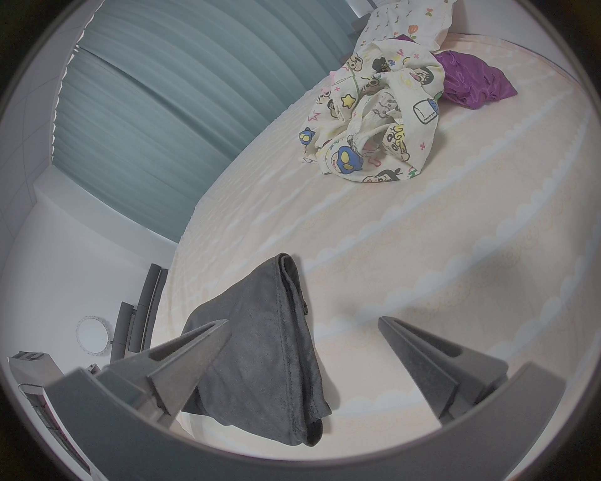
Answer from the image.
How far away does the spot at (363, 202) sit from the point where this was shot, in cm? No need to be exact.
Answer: 19 centimeters
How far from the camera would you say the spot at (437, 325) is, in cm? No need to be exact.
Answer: 9 centimeters
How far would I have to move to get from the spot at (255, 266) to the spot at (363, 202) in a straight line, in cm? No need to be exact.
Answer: 19 centimeters
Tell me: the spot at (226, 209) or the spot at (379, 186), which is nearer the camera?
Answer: The spot at (379, 186)
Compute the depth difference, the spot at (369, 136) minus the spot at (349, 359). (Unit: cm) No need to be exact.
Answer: 4 centimeters
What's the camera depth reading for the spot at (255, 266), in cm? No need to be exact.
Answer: 27 centimeters
